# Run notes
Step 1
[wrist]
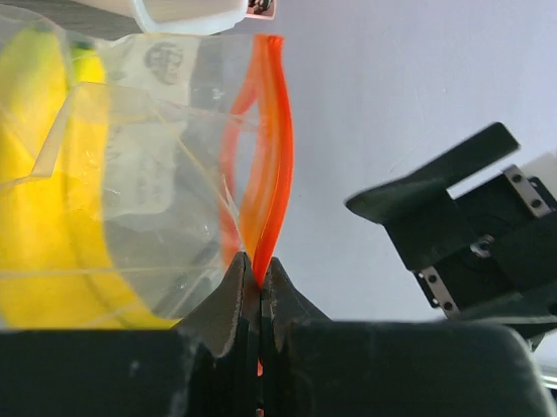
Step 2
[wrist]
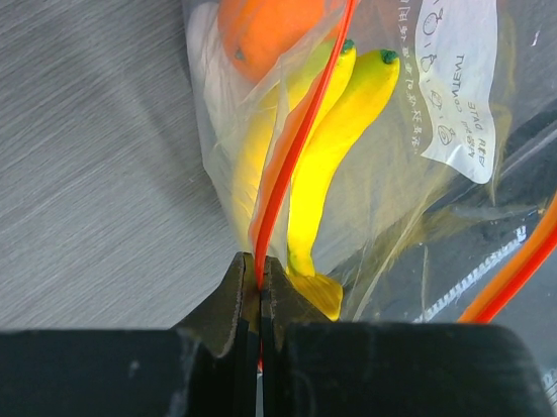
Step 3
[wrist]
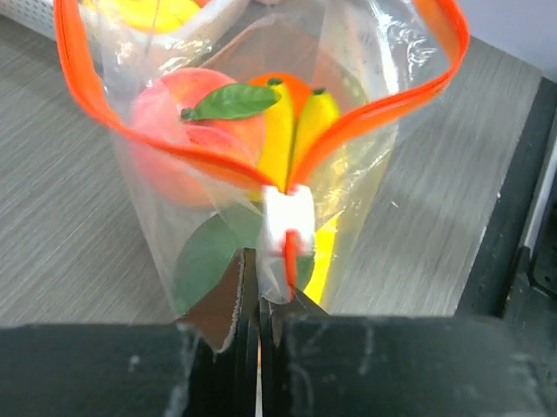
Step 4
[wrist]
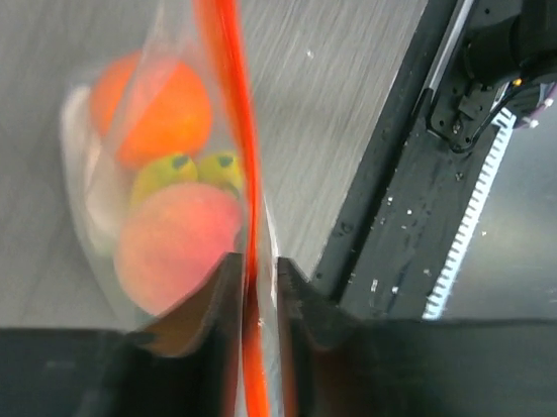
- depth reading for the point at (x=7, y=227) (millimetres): 312
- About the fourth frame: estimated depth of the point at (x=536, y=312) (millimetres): 517
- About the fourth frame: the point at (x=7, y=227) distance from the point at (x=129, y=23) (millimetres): 198
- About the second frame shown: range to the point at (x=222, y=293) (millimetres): 100
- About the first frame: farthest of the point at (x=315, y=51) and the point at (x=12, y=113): point at (x=315, y=51)
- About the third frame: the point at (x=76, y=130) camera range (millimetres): 407
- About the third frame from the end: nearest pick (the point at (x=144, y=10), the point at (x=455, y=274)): point at (x=144, y=10)
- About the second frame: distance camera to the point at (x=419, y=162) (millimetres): 436
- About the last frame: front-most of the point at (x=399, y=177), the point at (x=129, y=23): point at (x=129, y=23)
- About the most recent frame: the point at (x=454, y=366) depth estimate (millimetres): 33
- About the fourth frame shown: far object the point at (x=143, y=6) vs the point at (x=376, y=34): point at (x=376, y=34)
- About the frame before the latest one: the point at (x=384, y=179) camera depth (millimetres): 440
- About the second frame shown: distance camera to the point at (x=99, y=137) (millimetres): 294
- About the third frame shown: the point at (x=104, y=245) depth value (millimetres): 350
